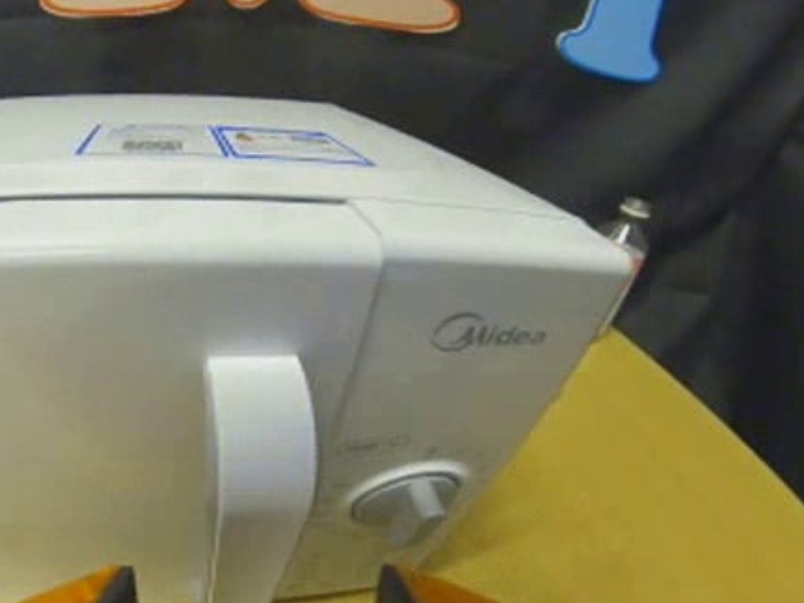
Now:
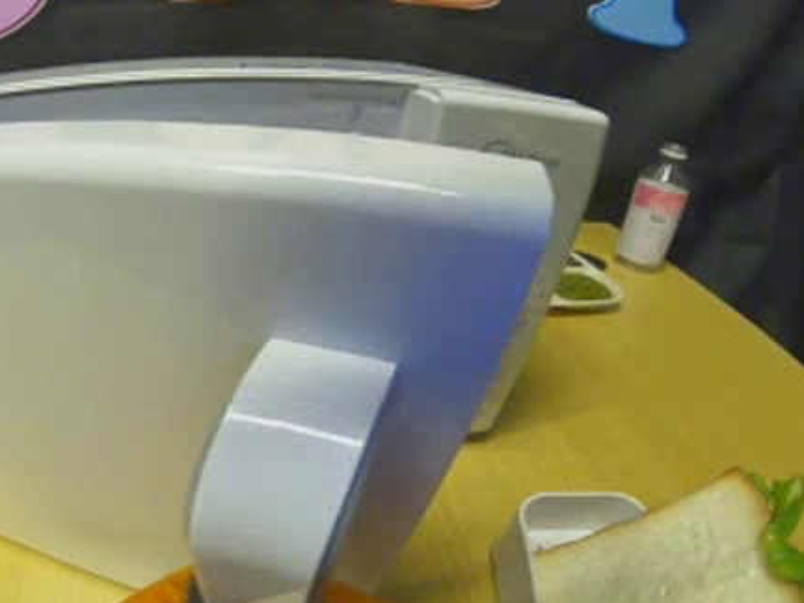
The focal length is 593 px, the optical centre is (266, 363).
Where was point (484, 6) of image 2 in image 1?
[438, 30]
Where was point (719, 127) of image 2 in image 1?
[677, 172]
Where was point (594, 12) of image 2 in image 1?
[563, 39]
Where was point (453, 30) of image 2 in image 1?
[396, 58]
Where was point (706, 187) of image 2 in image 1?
[657, 239]
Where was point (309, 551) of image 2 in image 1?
moved
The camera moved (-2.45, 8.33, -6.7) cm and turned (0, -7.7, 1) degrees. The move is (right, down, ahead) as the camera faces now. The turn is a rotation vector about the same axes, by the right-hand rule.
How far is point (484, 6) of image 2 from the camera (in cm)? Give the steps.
Same point in image 1: (438, 30)
Lens distortion: too large to triangulate
Depth by eye ≈ 50.9 cm
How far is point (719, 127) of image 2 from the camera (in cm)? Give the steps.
Same point in image 1: (677, 172)
Lens distortion: too large to triangulate
Depth by eye ≈ 53.7 cm
